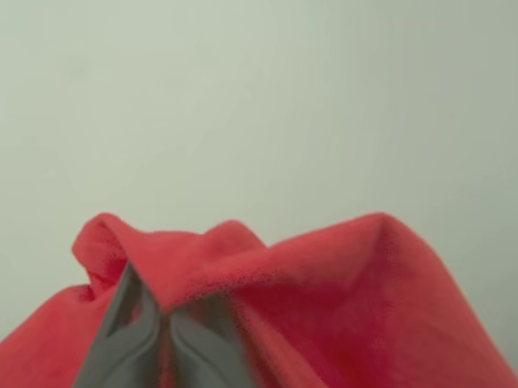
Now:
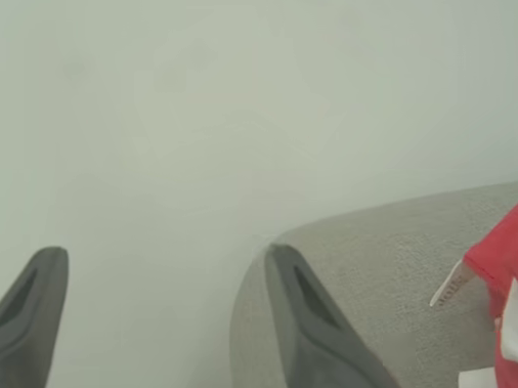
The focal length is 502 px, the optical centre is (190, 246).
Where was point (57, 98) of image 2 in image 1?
[419, 83]
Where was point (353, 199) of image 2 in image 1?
out of view
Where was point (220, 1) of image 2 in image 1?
out of view
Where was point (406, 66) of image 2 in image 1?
out of view
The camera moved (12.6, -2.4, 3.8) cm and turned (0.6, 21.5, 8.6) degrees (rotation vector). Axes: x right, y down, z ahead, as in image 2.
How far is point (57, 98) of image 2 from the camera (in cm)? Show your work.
Match in image 1: (419, 83)
Lens distortion: small
Corrected for the turn = (419, 83) rotated by (-0.6, -21.5, -8.6) degrees = (193, 86)
Parallax in x = 193 - 57 = 136 px
Pixels from centre = 193 - 190 = 3 px
Depth = (focal length * move right - pixels from centre * move ahead) / parallax = (502 * 12.6 - 3 * 3.8) / 136 = (6325.2 - 11.4) / 136 = 6313.8 / 136 = 46.4 cm
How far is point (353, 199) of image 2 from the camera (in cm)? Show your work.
Match in image 1: out of view, so can't triangulate
Depth ~ 51.5 cm
